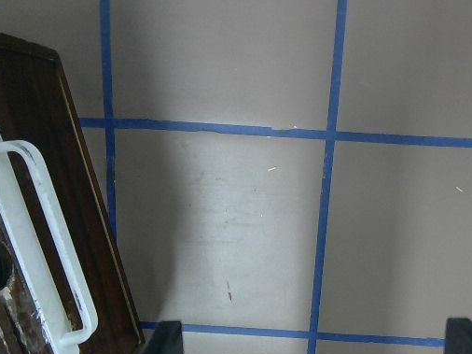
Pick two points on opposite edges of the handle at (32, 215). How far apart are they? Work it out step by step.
Real span ≈ 16.0 cm
Opposite edges: (5, 142), (79, 342)
Span in pixels = √((79 - 5)² + (342 - 142)²) = 213 px
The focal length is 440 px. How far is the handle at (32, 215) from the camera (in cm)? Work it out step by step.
Depth = focal length · real span / span in pixels = 440 · 16.0 / 213 = 33.1 cm
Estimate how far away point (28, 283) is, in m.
0.325
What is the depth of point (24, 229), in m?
0.331
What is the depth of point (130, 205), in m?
0.485
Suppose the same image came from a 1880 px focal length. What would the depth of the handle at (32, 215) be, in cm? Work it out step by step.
Depth = focal length · real span / span in pixels = 1880 · 16.0 / 213 = 141.2 cm
